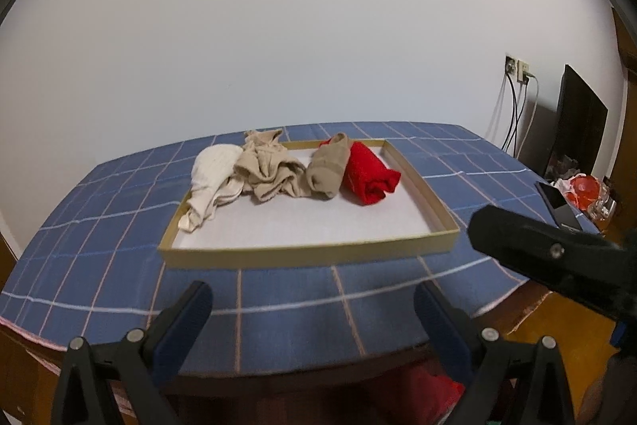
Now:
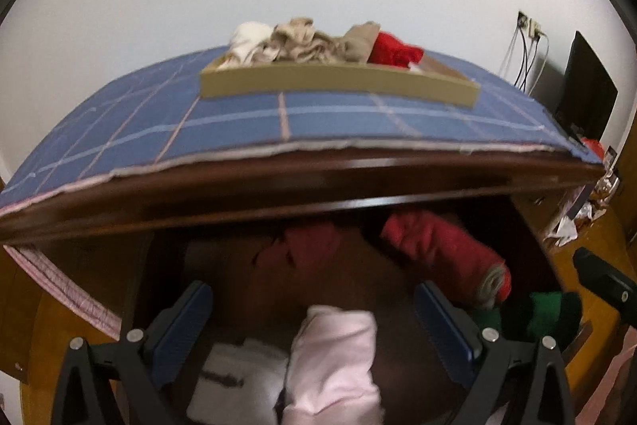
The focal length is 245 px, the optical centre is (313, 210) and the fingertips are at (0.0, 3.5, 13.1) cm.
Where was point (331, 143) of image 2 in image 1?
[279, 372]
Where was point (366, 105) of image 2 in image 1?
[325, 296]
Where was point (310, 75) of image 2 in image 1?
[267, 256]
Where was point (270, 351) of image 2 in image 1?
out of view
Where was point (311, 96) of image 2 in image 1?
[270, 276]
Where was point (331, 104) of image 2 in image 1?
[289, 299]
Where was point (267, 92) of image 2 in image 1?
[226, 269]
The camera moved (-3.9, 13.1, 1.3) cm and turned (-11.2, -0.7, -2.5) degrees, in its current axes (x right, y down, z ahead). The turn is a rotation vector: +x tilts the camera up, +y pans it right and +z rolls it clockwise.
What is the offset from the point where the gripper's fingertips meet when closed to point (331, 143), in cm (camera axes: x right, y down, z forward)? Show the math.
Same point in image 1: (279, 372)
Lens distortion: too large to triangulate
Depth ≈ 16.2 cm
Right of the camera ≈ 1.2 cm
Down from the camera ≈ -4.6 cm
Offset = (right, down, depth) - fingertips = (1.2, -4.6, 16.2) - (0.0, 3.5, 13.1) = (1.2, -8.1, 3.1) cm
Between the fingers? no
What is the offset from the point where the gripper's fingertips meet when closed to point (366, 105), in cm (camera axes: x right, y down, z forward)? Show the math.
Same point in image 1: (325, 296)
Lens distortion: too large to triangulate
Depth ≈ 21.0 cm
Right of the camera ≈ 5.0 cm
Down from the camera ≈ -9.9 cm
Offset = (right, down, depth) - fingertips = (5.0, -9.9, 21.0) - (0.0, 3.5, 13.1) = (5.0, -13.4, 7.9) cm
Between the fingers? no
